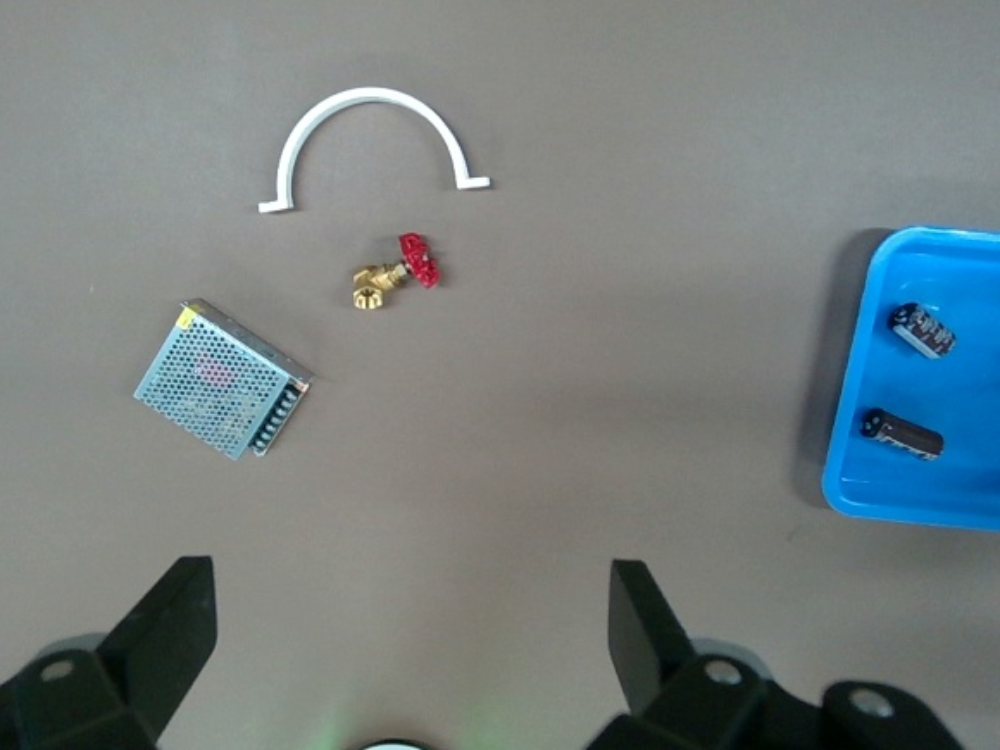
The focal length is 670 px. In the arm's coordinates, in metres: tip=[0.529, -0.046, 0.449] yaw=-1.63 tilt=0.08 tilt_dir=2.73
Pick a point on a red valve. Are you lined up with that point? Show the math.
Red valve: pixel (416, 250)
Going straight down, the gripper lands at: (456, 330)
Error right in the picture ≈ -0.030 m
Error up in the picture ≈ 0.074 m
Picture right, in the arm's axes = (cos(yaw), sin(yaw)) = (cos(-1.63), sin(-1.63)) = (-0.059, -0.998)
Picture up, in the arm's axes = (-sin(yaw), cos(yaw)) = (0.998, -0.059)
Move = error right × picture right + error up × picture up = -0.030 × (-0.059, -0.998) + 0.074 × (0.998, -0.059) = (0.076, 0.026) m
New position = tip + move = (0.529, -0.046) + (0.076, 0.026) = (0.605, -0.020) m
Distance to move = √(0.076² + 0.026²) = 0.080 m
Lined up (within 0.02 m)? 0.080 ≥ 0.02, so no
